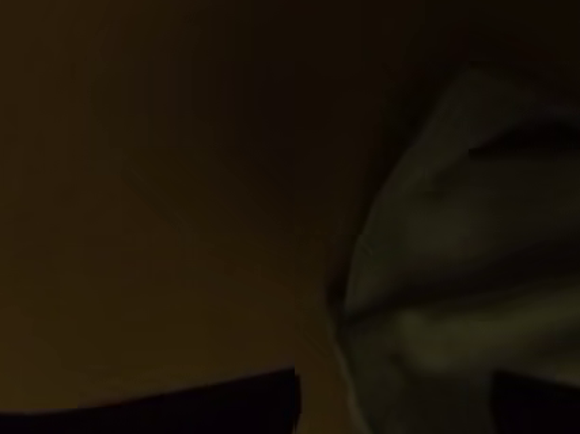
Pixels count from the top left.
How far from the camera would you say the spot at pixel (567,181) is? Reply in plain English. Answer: It's roughly 14.8 cm from the lens.
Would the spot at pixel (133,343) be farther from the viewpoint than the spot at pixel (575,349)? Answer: Yes
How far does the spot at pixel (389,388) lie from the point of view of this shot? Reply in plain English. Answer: Maybe 14.5 cm.
